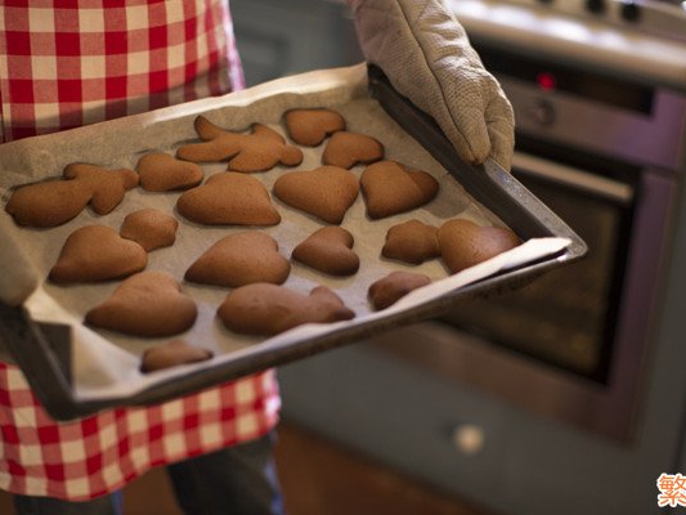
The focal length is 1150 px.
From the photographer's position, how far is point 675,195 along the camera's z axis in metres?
1.50

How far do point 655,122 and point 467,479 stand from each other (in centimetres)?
68

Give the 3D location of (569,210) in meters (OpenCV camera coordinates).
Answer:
(0.32, -0.07, 1.61)

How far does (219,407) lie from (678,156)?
0.68 m

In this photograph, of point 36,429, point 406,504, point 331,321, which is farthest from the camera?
point 406,504

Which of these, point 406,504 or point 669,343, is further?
point 406,504

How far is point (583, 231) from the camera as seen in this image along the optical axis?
1.60 metres

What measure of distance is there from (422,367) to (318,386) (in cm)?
24

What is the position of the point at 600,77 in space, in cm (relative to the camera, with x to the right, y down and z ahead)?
(34, -24, 152)

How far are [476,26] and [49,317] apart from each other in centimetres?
93

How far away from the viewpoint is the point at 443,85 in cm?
102

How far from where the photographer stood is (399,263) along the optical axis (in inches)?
37.3

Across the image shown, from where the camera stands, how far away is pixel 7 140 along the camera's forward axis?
1.09 metres

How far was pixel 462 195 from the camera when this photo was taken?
102cm

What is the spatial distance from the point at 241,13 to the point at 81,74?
2.42 ft

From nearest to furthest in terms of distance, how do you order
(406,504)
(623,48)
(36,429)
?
(36,429) < (623,48) < (406,504)

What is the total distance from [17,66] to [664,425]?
1.02m

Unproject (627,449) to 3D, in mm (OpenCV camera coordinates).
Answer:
(411, 278, 1669)

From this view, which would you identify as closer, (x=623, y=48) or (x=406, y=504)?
(x=623, y=48)

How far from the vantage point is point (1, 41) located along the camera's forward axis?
1.06m

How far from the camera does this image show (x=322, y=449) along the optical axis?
2.00m

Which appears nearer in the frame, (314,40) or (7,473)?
(7,473)

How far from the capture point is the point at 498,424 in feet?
5.86
